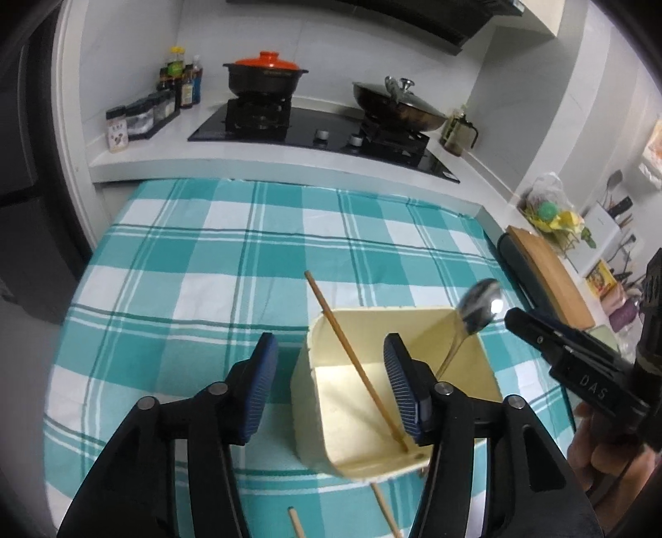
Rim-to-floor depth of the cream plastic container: 0.120m
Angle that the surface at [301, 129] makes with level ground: 1°
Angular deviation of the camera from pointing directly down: 44°
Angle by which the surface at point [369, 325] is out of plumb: 6°
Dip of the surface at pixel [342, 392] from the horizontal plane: 2°
